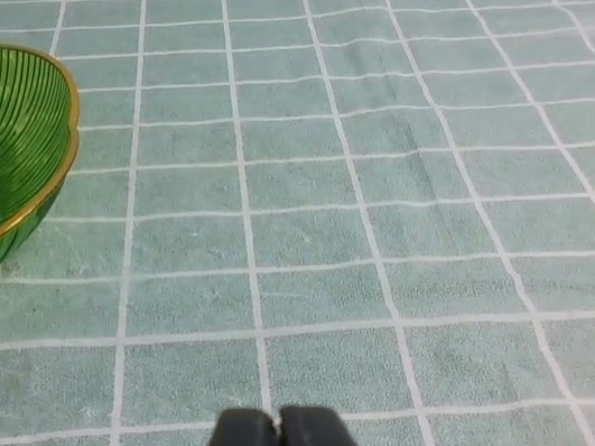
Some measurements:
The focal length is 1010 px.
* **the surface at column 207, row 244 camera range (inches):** 16
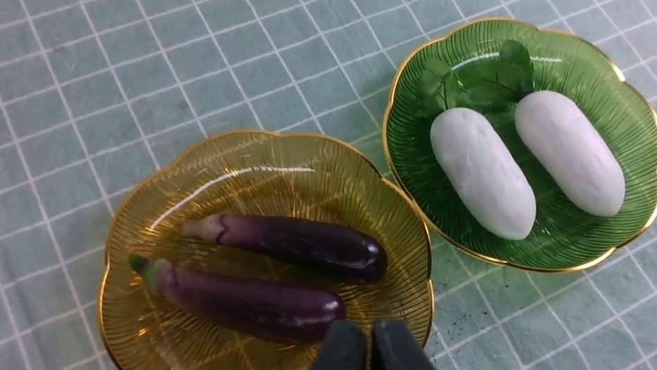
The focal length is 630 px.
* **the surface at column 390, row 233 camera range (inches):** 21
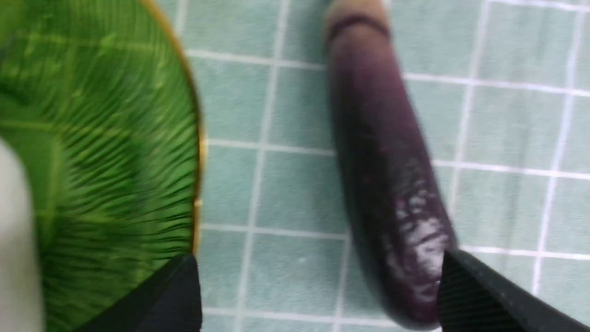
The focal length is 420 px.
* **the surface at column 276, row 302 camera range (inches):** 8
